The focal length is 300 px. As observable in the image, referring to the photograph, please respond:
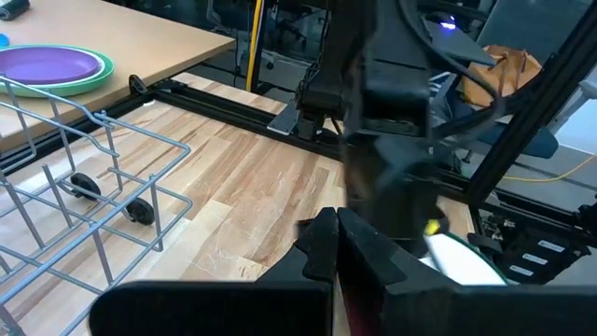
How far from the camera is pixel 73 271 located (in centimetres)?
34.4

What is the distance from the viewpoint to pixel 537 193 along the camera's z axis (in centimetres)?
194.1

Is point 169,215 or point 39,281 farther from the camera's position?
point 169,215

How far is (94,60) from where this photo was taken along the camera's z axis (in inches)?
27.87

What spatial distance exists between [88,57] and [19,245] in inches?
21.20

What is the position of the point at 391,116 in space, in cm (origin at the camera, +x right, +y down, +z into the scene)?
(8.7, -5.3, 29.1)

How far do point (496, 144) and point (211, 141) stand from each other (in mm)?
533

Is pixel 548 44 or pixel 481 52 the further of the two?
pixel 548 44

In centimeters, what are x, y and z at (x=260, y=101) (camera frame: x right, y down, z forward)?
(-10.5, -18.2, 78.6)

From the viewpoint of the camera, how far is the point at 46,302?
313 millimetres

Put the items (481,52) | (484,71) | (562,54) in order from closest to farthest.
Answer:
(562,54) → (481,52) → (484,71)

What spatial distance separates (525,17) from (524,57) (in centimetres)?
22.3

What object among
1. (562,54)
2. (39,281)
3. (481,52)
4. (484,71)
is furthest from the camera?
(484,71)

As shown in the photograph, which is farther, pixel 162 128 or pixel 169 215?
pixel 162 128

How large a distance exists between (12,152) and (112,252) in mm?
260

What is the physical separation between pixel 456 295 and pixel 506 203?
0.69 m

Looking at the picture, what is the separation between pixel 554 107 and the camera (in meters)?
0.46

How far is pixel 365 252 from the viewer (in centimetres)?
7.1

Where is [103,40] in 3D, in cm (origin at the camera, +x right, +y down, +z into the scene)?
(-60.2, -39.7, 90.8)

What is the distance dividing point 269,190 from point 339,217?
1.424ft

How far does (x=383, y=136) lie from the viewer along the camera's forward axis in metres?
0.28

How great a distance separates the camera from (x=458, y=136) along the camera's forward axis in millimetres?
546

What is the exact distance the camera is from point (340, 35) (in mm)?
497
